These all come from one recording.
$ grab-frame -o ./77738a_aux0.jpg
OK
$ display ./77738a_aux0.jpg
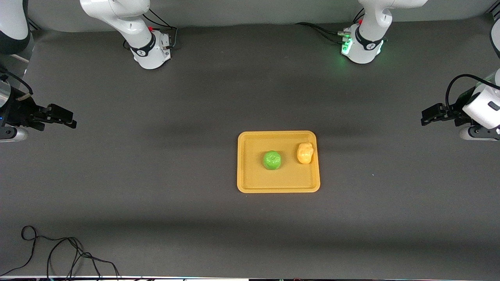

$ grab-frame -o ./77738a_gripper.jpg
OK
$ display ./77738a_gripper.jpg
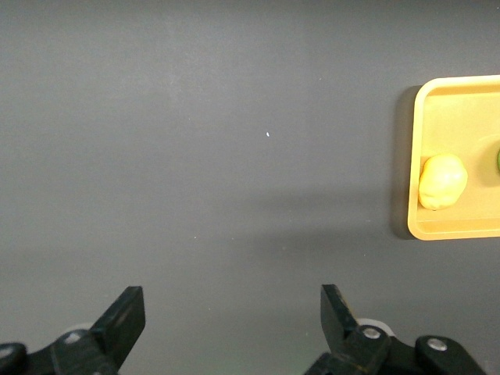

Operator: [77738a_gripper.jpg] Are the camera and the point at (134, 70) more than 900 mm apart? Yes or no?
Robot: no
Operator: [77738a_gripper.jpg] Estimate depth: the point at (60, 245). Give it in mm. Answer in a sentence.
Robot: It's 540 mm away.
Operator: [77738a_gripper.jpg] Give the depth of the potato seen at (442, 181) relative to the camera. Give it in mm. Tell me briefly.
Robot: Roughly 466 mm from the viewpoint.
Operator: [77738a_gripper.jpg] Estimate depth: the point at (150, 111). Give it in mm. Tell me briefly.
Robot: 492 mm or so.
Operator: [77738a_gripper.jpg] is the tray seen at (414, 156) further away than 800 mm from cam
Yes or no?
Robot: no
